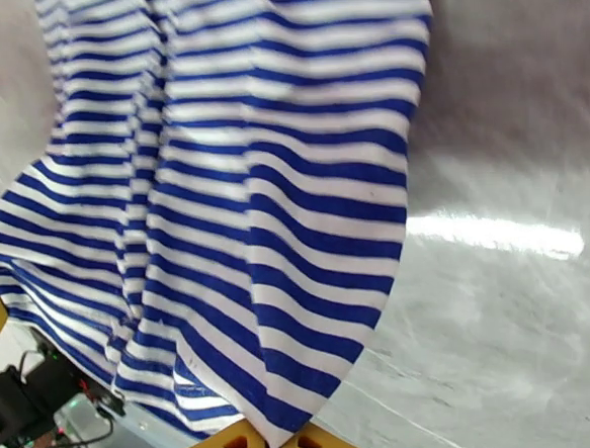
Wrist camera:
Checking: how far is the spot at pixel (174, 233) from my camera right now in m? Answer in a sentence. The camera is 0.150 m from the spot at pixel (174, 233).
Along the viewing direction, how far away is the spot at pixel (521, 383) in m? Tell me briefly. Estimated at 0.145 m.
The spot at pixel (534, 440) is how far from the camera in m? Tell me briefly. 0.153 m, roughly.
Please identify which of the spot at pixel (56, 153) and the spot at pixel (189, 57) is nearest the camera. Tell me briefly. Going with the spot at pixel (189, 57).
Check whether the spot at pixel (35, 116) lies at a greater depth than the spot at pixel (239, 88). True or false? true
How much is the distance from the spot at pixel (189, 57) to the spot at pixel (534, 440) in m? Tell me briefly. Best guess: 0.222 m.
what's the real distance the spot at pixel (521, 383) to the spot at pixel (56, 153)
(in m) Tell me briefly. approx 0.229 m
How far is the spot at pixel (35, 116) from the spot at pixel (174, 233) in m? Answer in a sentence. They're about 0.175 m apart.
